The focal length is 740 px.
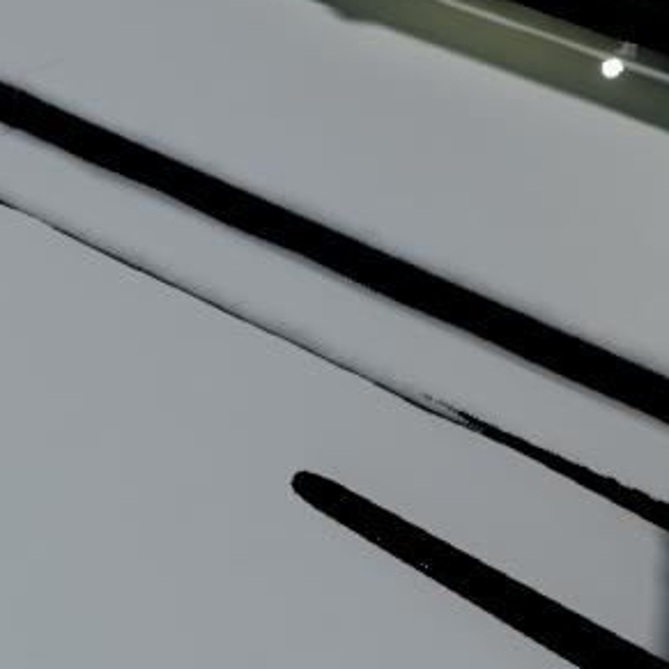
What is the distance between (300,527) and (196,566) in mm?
312

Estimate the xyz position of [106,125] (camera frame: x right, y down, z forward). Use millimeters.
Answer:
(-891, -808, 2790)

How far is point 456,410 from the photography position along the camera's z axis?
7.86ft

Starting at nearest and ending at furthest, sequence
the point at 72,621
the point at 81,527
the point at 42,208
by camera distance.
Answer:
the point at 72,621 → the point at 81,527 → the point at 42,208

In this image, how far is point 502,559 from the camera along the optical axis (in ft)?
6.74

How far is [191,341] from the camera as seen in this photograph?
238cm

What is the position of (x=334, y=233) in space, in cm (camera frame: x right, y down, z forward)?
(-1, -36, 269)

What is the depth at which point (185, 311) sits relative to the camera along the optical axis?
2492 mm

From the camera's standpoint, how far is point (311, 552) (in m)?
1.91

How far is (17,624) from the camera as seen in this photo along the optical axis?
1.52 meters

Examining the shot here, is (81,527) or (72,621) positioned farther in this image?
(81,527)

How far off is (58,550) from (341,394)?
103 cm

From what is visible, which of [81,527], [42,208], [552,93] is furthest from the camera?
[552,93]

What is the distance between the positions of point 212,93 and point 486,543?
7.39 ft

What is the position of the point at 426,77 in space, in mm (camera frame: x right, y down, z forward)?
(475, -1395, 4141)

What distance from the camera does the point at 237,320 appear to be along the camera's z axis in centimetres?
252

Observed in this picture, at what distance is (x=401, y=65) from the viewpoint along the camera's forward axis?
4.19m

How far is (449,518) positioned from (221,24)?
306cm

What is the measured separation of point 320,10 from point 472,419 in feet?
10.5

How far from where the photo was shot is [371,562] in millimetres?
1924

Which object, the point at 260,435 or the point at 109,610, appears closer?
the point at 109,610

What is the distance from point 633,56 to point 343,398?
14.6 ft

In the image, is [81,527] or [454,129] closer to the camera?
[81,527]
